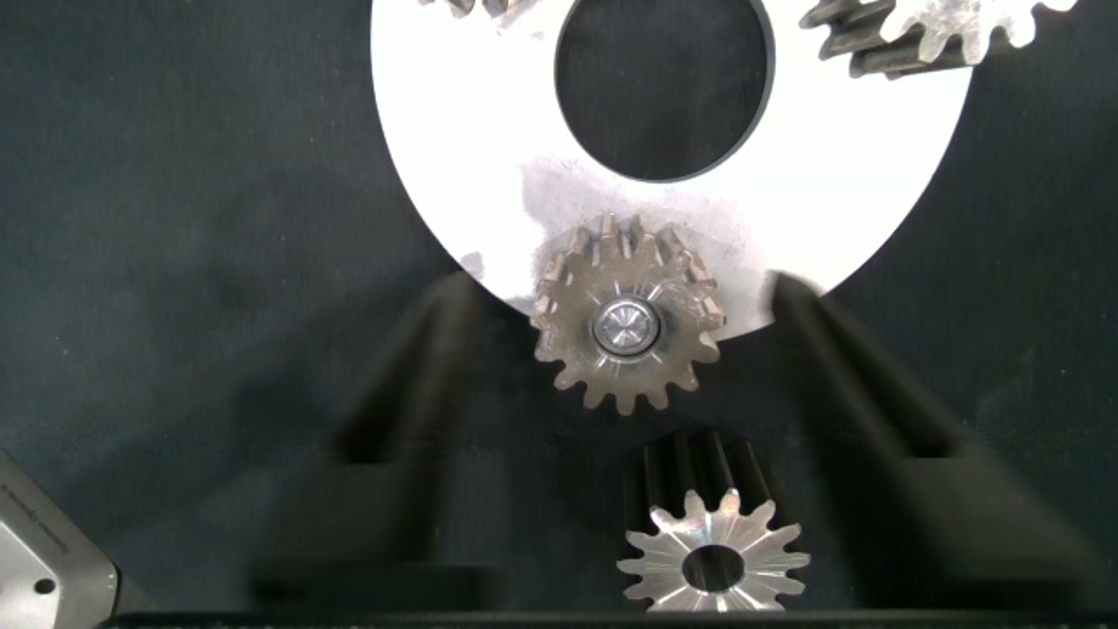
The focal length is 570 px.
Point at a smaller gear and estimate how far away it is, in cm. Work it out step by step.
Location: (626, 327)
Edges: (556, 361), (703, 266)
Size in the image = √((703 - 556)² + (361 - 266)²) = 175 px
True size ≈ 3.5 cm
Depth = focal length · true size / size in the image = 570 · 3.5 / 175 = 11.4 cm
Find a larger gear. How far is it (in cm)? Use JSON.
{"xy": [713, 563], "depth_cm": 15.0}
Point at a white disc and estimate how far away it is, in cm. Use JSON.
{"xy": [456, 158], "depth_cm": 14.1}
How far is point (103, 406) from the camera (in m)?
0.181
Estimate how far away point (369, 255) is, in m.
0.158
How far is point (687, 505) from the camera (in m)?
0.139
